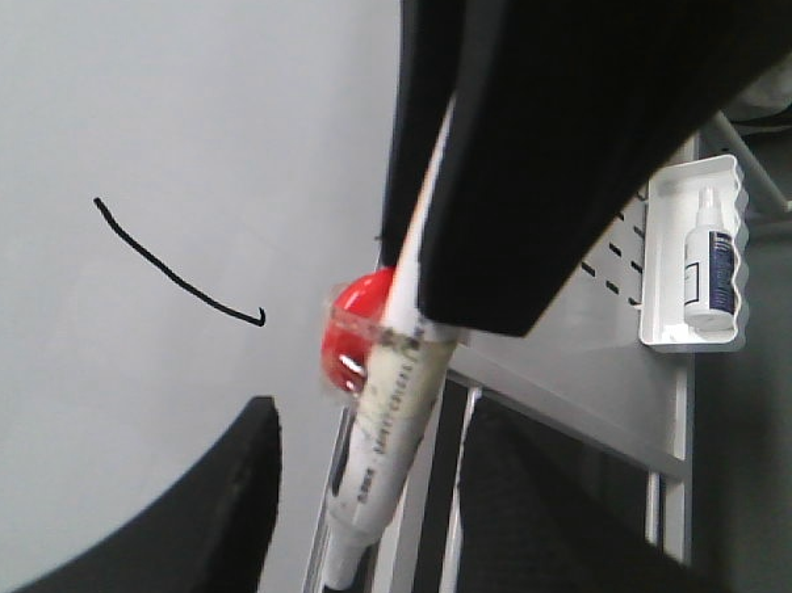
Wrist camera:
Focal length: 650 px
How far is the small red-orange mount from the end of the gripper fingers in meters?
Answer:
0.027 m
